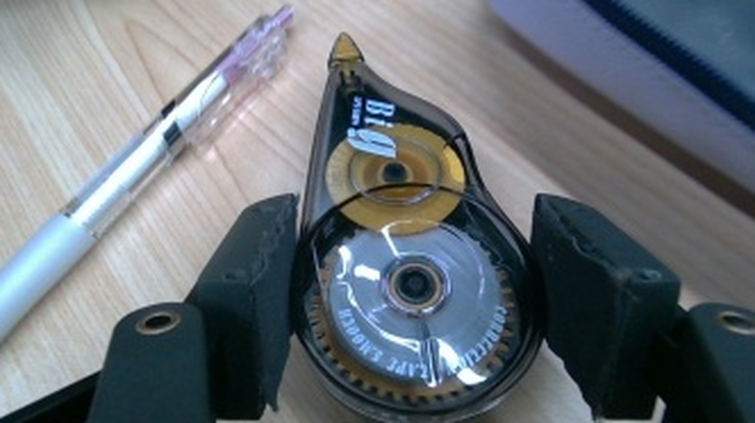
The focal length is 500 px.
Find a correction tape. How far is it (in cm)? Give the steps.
Position in the image: (419, 299)
Edges: (304, 221), (527, 250)
Size in the image = √((527 - 304)² + (250 - 221)²) = 225 px
True size ≈ 4.2 cm
Depth = focal length · true size / size in the image = 500 · 4.2 / 225 = 9.3 cm
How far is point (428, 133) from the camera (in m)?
0.106
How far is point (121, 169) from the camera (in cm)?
13.0
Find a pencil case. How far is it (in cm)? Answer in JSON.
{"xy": [678, 14], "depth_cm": 15.5}
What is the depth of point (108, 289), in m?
0.120
